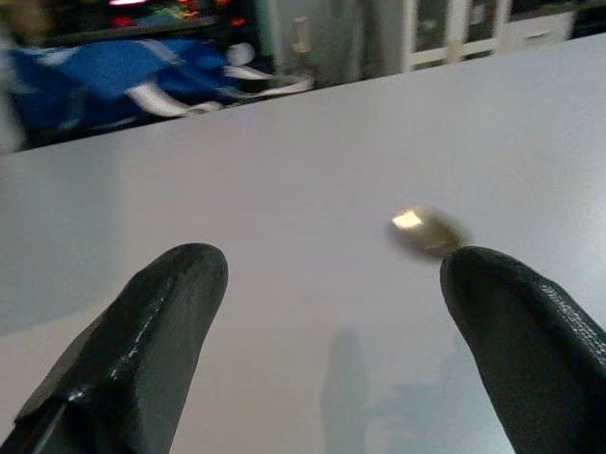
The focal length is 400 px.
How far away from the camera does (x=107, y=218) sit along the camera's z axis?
35.7 centimetres

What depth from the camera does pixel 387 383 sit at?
18.5cm

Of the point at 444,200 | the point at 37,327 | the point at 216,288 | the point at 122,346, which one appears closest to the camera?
the point at 122,346

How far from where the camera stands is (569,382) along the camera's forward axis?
0.201 ft

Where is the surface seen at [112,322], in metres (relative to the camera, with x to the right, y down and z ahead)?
(-0.032, 0.016, 0.065)

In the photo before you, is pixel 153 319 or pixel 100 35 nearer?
pixel 153 319

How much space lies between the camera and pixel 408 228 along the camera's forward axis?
289 mm

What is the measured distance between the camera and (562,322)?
65 millimetres

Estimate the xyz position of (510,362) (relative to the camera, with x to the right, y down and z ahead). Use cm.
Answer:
(4.1, 2.7, 7.6)

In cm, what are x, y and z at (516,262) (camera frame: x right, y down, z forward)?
(4.6, 0.8, 8.3)

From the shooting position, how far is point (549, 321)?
67mm

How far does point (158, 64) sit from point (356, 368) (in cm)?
69.9

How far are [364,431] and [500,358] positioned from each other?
0.107 m

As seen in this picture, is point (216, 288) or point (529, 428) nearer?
point (529, 428)

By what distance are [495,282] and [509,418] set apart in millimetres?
27

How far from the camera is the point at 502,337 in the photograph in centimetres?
7.9

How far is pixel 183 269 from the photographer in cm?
8.1

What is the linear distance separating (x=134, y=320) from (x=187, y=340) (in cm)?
1.6

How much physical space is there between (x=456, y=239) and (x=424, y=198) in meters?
0.062

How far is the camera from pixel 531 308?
0.070 metres

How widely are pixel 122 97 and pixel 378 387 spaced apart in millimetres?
663

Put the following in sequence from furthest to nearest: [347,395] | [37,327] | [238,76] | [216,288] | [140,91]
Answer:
[238,76]
[140,91]
[37,327]
[347,395]
[216,288]

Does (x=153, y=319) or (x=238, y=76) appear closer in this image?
(x=153, y=319)
